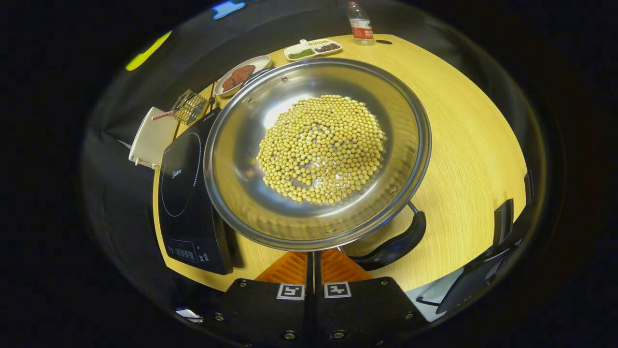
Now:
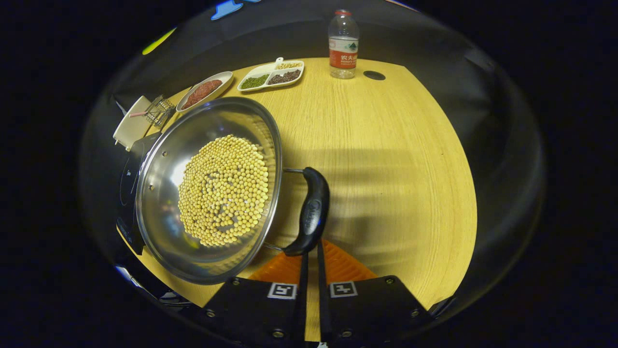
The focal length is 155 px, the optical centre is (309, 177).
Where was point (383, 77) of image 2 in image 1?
[390, 42]
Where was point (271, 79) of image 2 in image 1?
[315, 51]
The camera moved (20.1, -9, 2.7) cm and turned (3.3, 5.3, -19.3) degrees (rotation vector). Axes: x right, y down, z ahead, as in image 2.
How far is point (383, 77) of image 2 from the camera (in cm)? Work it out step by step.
Same point in image 1: (390, 42)
Lens distortion: too large to triangulate
Depth by eye ≈ 27.3 cm
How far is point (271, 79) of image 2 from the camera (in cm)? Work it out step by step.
Same point in image 1: (315, 51)
Lens distortion: too large to triangulate
Depth by eye ≈ 28.1 cm
